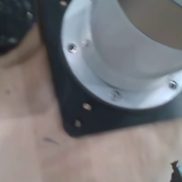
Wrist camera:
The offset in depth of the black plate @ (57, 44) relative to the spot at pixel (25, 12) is 9.2 cm.
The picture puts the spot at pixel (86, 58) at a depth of 31.7 cm.
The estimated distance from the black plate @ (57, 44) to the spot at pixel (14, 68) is 4.3 cm.
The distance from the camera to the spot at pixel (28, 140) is 31.1 cm.
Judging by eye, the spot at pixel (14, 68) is 32.3 cm from the camera.
